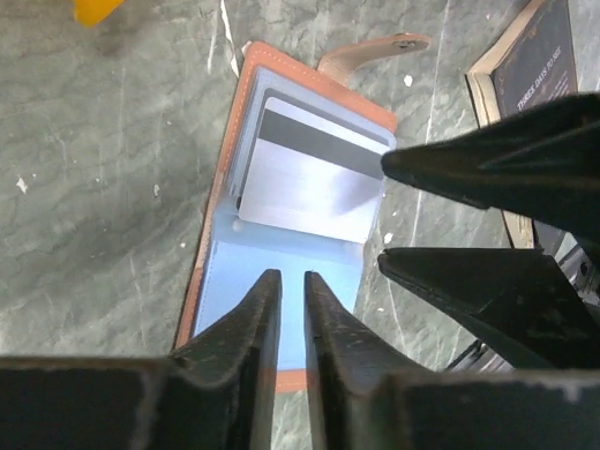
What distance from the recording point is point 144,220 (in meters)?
0.178

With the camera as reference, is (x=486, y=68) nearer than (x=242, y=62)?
No

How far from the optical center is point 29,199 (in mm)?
151

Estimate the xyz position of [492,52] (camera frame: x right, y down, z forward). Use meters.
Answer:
(0.132, -0.118, 0.309)

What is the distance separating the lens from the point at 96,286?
0.170m

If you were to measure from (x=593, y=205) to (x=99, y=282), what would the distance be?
16.5cm

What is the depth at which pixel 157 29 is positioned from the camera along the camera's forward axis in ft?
0.552

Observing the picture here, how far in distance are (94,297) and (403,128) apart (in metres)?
0.193

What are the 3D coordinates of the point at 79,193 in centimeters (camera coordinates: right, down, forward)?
(-7.9, -1.1, 16.1)

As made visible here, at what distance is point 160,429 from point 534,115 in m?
0.171

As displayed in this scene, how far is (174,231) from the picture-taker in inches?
7.39

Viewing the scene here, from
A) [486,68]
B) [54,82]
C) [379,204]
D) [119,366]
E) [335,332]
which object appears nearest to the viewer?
[119,366]

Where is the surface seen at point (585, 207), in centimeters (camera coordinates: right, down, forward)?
(7.8, -0.5, 12.3)

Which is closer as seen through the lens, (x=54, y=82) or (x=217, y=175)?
(x=54, y=82)

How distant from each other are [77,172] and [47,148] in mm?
13

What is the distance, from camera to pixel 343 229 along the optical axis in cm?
24.3

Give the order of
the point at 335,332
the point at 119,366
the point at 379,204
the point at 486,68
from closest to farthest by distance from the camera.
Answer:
the point at 119,366 → the point at 335,332 → the point at 379,204 → the point at 486,68

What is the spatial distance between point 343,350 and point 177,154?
12.8 centimetres

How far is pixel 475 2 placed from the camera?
11.73 inches

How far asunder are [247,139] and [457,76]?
171mm

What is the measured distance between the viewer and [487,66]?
0.299 meters

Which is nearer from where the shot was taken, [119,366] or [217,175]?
[119,366]

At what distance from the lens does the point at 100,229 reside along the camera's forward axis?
0.551ft
